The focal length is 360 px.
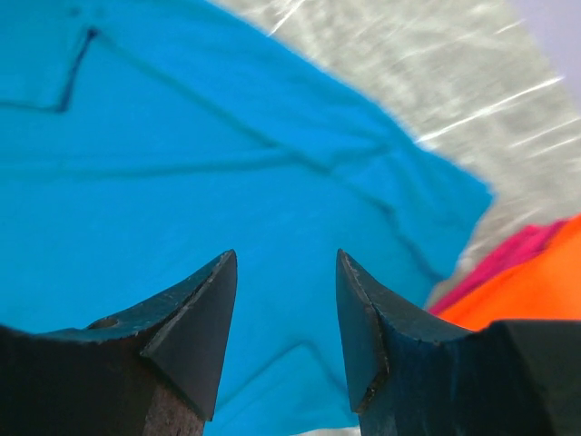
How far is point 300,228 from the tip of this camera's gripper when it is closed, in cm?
16.6

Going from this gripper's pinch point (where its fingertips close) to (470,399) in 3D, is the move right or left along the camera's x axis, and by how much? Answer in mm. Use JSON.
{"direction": "right", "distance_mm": 25}

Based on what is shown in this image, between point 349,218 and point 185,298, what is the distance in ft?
0.790

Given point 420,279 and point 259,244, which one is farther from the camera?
point 420,279

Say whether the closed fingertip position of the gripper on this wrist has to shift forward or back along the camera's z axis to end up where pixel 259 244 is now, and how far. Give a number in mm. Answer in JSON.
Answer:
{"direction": "forward", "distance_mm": 160}

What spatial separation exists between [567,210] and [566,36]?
16.5cm

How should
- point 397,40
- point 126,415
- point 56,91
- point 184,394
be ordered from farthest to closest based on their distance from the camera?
1. point 397,40
2. point 56,91
3. point 184,394
4. point 126,415

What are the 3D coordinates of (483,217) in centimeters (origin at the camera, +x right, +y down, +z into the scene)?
(18.0, 0.1, 34.4)

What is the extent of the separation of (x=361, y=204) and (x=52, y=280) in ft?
0.870

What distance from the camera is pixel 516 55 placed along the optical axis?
34.6 cm

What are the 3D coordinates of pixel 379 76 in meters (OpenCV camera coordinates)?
(0.074, -0.127, 0.324)

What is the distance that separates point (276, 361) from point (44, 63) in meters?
0.310

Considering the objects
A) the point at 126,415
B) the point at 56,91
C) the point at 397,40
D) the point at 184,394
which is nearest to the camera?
the point at 126,415

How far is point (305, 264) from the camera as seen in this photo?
31.6 centimetres

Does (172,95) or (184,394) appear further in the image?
(172,95)

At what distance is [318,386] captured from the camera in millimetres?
318

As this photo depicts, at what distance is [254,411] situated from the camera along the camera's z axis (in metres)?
0.312

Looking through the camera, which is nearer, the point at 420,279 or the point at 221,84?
the point at 221,84

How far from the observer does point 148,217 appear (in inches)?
11.56

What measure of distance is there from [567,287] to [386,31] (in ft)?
0.897

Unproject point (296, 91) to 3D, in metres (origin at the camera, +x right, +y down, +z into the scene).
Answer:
(-0.001, -0.107, 0.306)

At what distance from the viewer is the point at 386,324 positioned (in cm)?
7.4

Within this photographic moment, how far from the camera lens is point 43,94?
0.917 feet

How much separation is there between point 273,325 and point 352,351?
0.733 feet

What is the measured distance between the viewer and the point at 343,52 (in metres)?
0.319

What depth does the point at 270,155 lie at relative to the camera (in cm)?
30.9

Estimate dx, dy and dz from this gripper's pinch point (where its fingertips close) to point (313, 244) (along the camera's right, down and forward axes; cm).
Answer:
(1.9, 0.7, 16.8)
